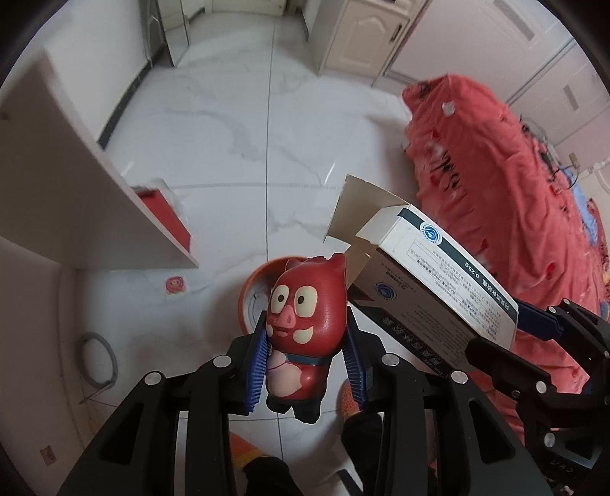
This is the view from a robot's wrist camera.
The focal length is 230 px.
<question>With axes x right, y forward, z up, give the vector in inches that goes from the camera to the small sticker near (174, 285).</question>
<answer>(-15.7, 25.3, -2.9)</answer>
<question>camera frame is x right, y forward, z up. where is the red pig figurine, in inches?</question>
<answer>(0.1, 3.7, -0.7)</answer>
